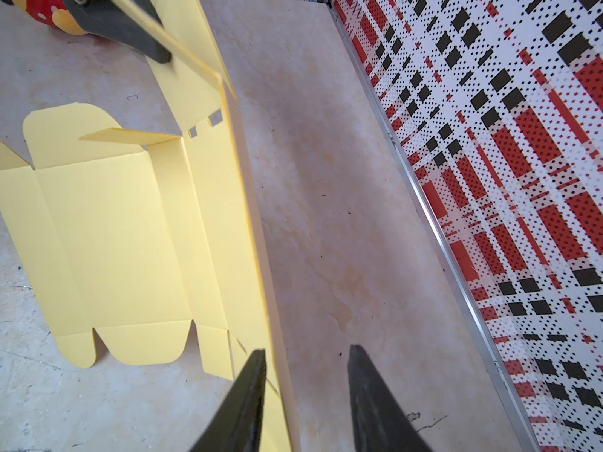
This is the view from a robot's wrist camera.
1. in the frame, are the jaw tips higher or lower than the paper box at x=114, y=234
lower
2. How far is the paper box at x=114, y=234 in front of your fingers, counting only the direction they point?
about 11.3 cm
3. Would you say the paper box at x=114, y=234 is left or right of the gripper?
left
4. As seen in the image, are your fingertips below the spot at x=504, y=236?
yes
